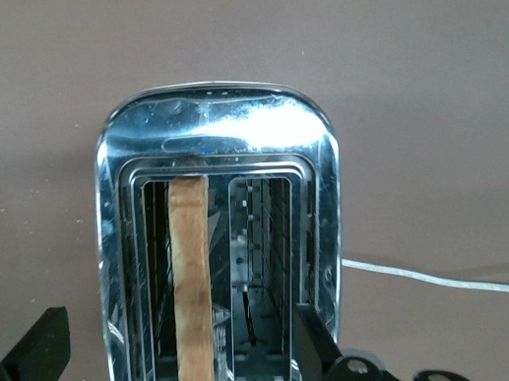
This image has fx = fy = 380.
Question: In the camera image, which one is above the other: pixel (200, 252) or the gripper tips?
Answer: Pixel (200, 252) appears above the gripper tips in the camera image.

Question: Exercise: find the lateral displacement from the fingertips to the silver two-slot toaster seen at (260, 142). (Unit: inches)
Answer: About 1.7 in to the right.

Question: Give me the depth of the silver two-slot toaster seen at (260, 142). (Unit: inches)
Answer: Somewhere near 8.7 in.

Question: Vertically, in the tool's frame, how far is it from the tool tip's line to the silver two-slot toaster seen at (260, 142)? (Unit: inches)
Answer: It's 2.8 in up.

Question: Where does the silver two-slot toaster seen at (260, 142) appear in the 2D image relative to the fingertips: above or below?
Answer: In the 2D image, the silver two-slot toaster seen at (260, 142) is above the fingertips.

